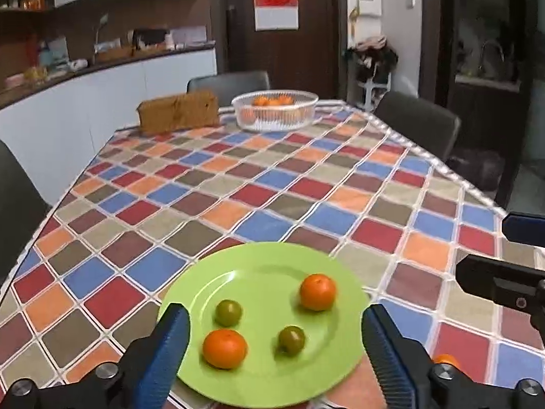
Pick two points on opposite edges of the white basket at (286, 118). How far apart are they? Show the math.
Actual span ≈ 23.3 cm
Opposite edges: (235, 111), (315, 109)
Apparent span = sqrt((315 - 235)^2 + (111 - 109)^2) = 80 px
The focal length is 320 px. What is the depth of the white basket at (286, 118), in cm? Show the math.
Depth = focal length * actual span / apparent span = 320 * 23.3 / 80 = 93.2 cm
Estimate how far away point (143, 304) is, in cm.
34.8
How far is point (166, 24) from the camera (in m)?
1.726
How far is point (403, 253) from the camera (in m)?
0.407
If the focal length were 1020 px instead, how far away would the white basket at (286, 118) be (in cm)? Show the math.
Depth = focal length * actual span / apparent span = 1020 * 23.3 / 80 = 297.1 cm
